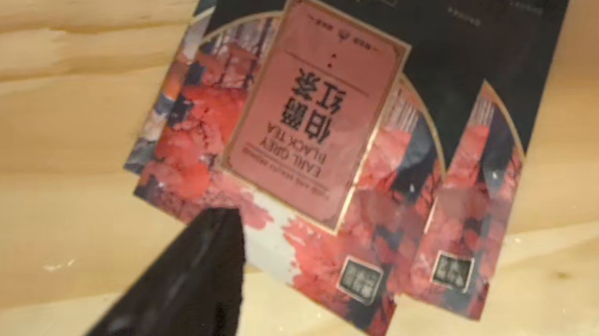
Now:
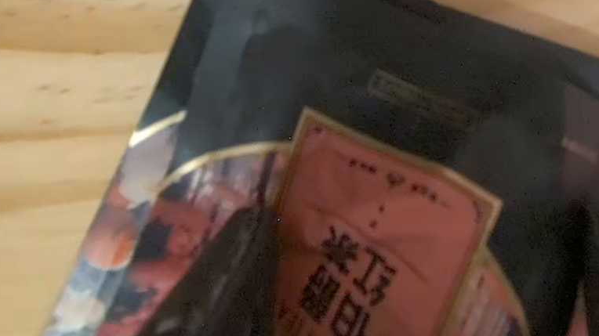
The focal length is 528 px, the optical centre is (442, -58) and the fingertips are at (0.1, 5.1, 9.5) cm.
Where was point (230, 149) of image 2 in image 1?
[243, 18]
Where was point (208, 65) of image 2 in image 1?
out of view
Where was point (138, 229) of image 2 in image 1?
[185, 70]
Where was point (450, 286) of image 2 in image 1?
[380, 96]
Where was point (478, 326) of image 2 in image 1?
[399, 116]
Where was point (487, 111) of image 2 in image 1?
out of view
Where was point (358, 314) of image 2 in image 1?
[323, 120]
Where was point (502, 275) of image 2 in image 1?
[413, 88]
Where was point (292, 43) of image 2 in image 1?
out of view
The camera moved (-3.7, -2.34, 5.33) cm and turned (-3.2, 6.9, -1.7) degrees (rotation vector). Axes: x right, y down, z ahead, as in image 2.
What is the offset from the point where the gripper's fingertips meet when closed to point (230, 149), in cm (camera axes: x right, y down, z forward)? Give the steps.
Match in image 1: (243, 18)
Lens distortion: small
Corrected for the turn = (243, 18) rotated by (3.2, -6.9, 1.7) degrees = (166, -16)
Disparity in y = -16 - 149 = -165 px
Pixels from centre = -16 - (-58) = 42 px
Depth = (focal length * move down - pixels from centre * move ahead) / disparity = (528 * (-2.34) - 42 * 5.33) / (-165) = (-1235.52 - 223.86) / (-165) = -1459.38 / (-165) = 8.8 cm
Right of the camera: about -3.5 cm
Down from the camera: about 3.2 cm
Offset = (right, down, depth) - fingertips = (-3.5, 3.2, 8.8) - (0.1, 5.1, 9.5) = (-3.6, -1.9, -0.7) cm
If I closed now, would that point be between the fingertips? no
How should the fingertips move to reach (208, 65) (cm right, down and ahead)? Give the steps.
Match in image 1: out of view, so can't triangulate
Estimated depth: about 10.0 cm
Right of the camera = (x - centre x) * depth / focal length = (208 - 442) * 10.0 / 528 = -4.4 cm
Down from the camera = (y - centre y) * depth / focal length = (65 - (-58)) * 10.0 / 528 = 2.3 cm
Offset = (right, down, depth) - fingertips = (-4.4, 2.3, 10.0) - (0.1, 5.1, 9.5) = (-4.5, -2.8, 0.5) cm
If I closed now, would that point be between the fingertips? no
